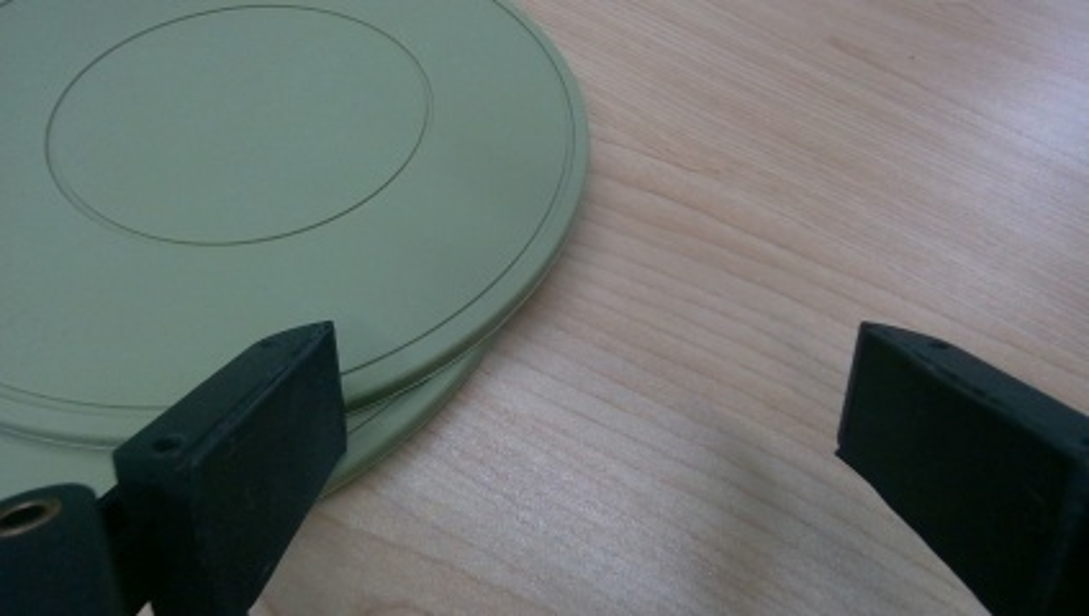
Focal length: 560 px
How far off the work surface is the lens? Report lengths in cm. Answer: 11.2cm
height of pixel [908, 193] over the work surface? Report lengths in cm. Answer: 0.0cm
